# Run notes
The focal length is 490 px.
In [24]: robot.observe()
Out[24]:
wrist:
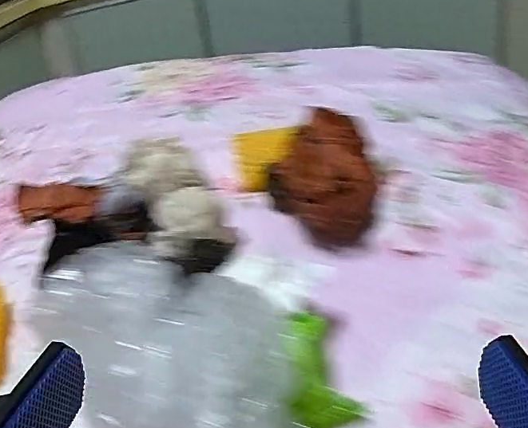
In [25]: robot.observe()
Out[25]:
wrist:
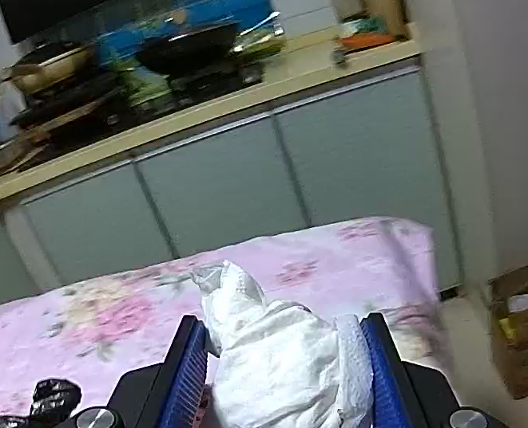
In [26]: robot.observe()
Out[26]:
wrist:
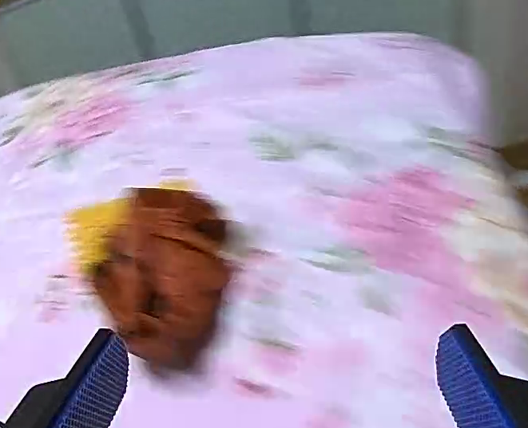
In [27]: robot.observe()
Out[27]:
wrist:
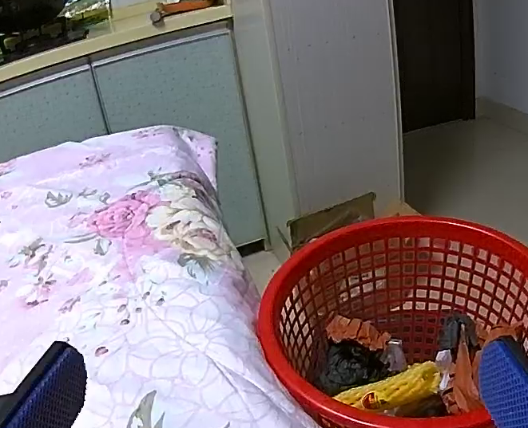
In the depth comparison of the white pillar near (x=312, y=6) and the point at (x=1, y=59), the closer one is the white pillar near (x=312, y=6).
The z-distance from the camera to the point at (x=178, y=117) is 51 inches.
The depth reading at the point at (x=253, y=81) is 48 inches.
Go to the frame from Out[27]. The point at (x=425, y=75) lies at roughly 87 inches from the camera.
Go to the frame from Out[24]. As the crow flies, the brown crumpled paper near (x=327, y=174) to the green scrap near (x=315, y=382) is 5 inches.
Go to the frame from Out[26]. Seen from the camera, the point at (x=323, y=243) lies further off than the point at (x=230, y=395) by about 2 inches.
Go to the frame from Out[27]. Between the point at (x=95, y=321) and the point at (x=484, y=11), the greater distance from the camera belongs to the point at (x=484, y=11).
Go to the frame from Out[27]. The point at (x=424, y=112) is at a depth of 90 inches.
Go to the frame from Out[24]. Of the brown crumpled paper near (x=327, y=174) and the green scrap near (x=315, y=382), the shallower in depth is the green scrap.
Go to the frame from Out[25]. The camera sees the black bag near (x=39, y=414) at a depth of 8 inches.
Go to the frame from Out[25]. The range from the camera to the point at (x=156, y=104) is 55 inches.
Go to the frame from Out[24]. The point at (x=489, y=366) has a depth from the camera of 4 inches.
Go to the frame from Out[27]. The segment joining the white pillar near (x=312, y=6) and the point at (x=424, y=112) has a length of 57 inches.
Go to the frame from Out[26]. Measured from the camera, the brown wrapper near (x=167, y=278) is 8 inches away.
